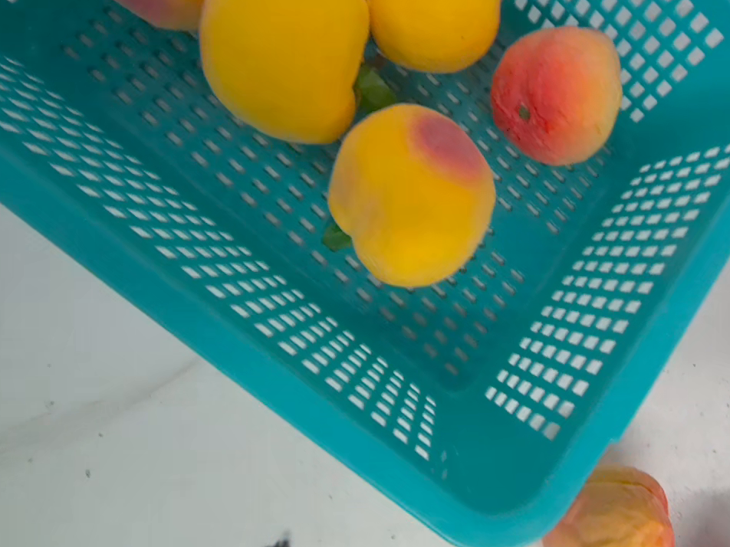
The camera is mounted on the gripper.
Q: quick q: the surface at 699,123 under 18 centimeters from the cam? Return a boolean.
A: false
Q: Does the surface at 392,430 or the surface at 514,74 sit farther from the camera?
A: the surface at 514,74
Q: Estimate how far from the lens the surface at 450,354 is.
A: about 29.0 centimeters
